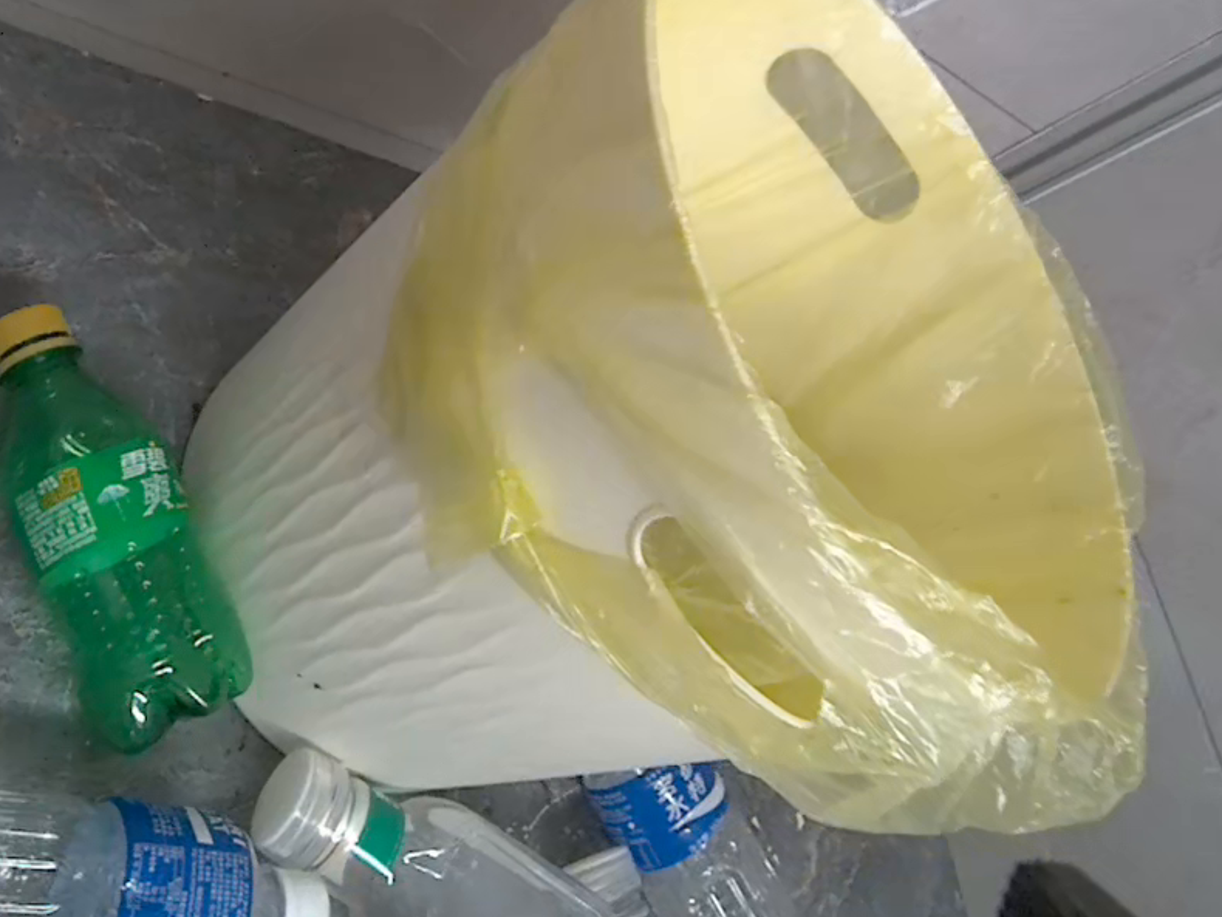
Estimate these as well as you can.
With respect to the picture, does the green bottle head down or up to reach the blue label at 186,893? down
Relative to the green bottle at 93,500, where is the yellow cap at 22,333 along the camera's left/right, up/down and forward/back axes? Measure in cm. Use signs: + is left and down and forward. (4, -6, 2)
Which side of the image should the blue label move toward to become horizontally centred? right
